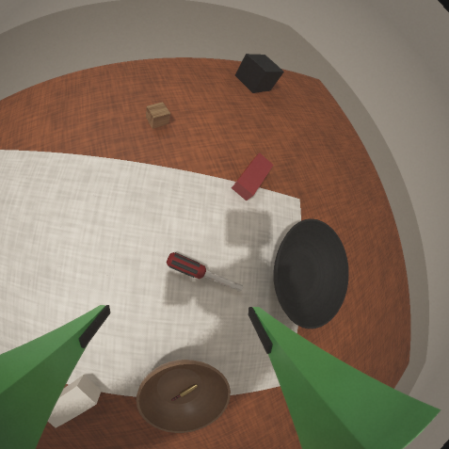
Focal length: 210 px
the bowl @ [311, 274] lateral offset from the fingertips	right: 8 inches
distance, fingertips to the screwdriver	5 inches
wrist-cam vertical offset from the gripper's centerline to the block @ [74, 401]	down: 6 inches
the box @ [258, 72] L-R distance from jaws	right: 5 inches
